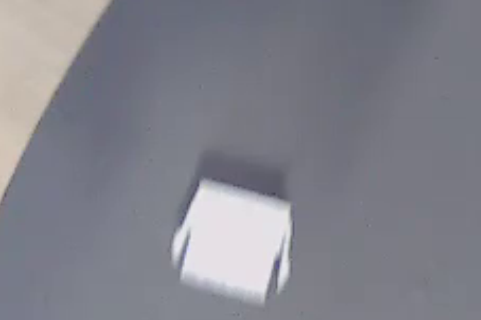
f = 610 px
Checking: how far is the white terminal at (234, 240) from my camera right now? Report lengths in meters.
0.158
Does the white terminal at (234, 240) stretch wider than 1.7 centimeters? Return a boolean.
true
